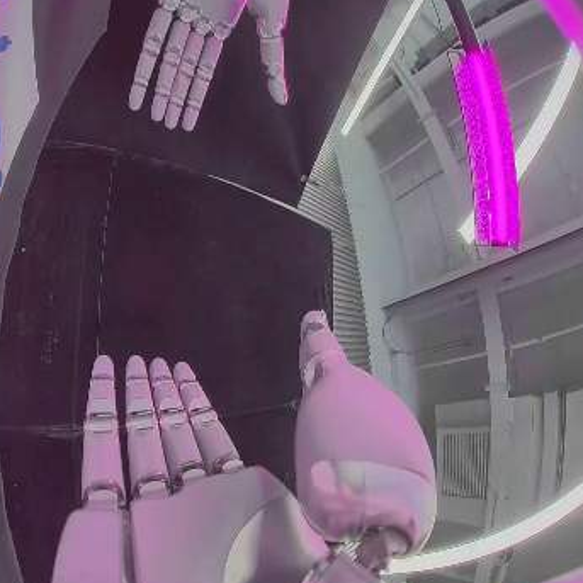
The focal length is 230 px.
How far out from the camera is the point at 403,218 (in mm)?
2526

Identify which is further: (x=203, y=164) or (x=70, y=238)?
(x=203, y=164)

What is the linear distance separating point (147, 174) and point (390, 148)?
2.787 metres

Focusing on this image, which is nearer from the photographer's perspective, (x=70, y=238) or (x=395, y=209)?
(x=70, y=238)

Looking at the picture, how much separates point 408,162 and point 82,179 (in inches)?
117.61

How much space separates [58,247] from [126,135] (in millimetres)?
412

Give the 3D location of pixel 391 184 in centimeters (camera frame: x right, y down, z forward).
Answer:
(124.3, -106.2, 264.8)

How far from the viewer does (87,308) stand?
549 millimetres

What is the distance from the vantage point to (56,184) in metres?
0.490

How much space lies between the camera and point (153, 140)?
2.415 feet

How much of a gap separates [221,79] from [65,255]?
74.1cm

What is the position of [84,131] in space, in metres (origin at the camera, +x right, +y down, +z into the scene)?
(-0.679, -0.491, 0.522)

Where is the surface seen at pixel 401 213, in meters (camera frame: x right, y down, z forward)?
(1.301, -0.751, 2.546)

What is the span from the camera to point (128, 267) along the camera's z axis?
0.670 m

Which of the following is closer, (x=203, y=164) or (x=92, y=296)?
(x=92, y=296)

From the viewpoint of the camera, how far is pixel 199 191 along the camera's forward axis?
0.910 m

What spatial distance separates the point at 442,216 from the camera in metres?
2.166

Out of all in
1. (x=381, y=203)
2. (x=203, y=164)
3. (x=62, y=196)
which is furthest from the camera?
(x=381, y=203)

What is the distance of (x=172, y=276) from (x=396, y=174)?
2.754 meters

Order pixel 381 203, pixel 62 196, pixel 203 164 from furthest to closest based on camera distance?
pixel 381 203 > pixel 203 164 > pixel 62 196

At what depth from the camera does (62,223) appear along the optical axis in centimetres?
50.4

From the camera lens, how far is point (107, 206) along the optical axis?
64.1cm

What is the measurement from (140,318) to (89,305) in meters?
0.184
